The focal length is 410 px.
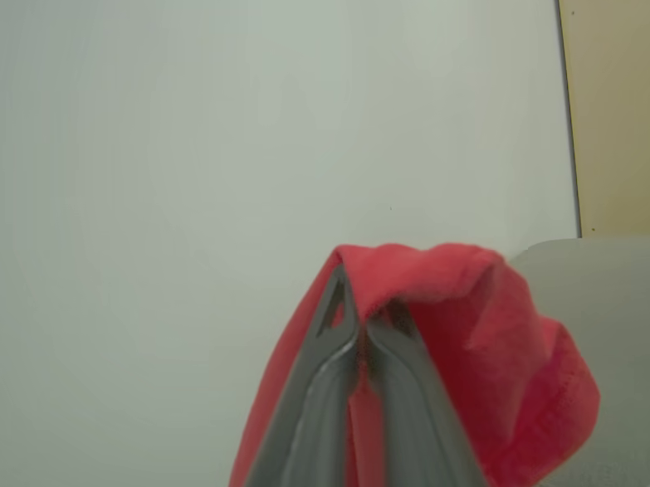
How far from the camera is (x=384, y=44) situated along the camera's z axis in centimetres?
82.8

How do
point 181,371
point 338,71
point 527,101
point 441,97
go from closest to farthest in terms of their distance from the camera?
point 181,371, point 338,71, point 441,97, point 527,101

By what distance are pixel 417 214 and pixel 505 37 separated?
69.1cm

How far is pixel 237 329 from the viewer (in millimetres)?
620

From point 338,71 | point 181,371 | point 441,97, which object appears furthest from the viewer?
point 441,97

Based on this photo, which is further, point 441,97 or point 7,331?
point 441,97

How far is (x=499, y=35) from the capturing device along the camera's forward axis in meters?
1.125

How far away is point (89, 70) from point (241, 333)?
39.2cm

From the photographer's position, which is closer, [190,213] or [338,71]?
[190,213]

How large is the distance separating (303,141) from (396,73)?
12.30 inches

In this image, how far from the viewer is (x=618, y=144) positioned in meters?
1.352

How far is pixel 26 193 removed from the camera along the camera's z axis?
45.9 cm

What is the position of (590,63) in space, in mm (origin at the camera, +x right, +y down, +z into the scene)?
(935, -636, 1322)

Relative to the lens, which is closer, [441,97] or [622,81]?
[441,97]

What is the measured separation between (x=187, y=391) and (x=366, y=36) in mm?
698

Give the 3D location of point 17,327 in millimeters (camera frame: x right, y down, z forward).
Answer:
(-319, 87, 457)

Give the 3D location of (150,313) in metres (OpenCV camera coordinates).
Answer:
(-0.217, 0.087, 0.544)

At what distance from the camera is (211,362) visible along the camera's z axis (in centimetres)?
59.6

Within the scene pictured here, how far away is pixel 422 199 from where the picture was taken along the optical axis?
0.905 metres

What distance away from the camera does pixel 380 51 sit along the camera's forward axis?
0.821 meters

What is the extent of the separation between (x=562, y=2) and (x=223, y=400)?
1620mm

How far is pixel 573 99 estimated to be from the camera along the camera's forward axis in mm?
1385

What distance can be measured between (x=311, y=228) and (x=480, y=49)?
0.797 meters
